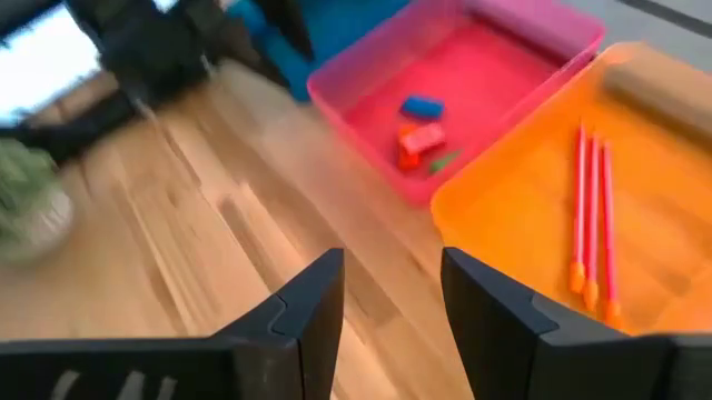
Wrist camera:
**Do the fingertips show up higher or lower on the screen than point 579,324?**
Higher.

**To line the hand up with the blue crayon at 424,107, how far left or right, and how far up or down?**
Right 0.061 meters, then up 0.011 meters.

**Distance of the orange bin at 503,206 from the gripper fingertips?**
0.279 meters.

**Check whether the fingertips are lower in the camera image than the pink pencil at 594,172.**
Yes.

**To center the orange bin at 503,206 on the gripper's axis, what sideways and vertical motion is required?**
Right 0.128 meters, then down 0.074 meters.

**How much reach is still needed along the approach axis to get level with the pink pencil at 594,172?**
0.238 meters.

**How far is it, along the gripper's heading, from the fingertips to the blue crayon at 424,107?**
0.338 meters.

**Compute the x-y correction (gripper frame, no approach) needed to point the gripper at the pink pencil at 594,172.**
Right 0.213 meters, then down 0.040 meters.

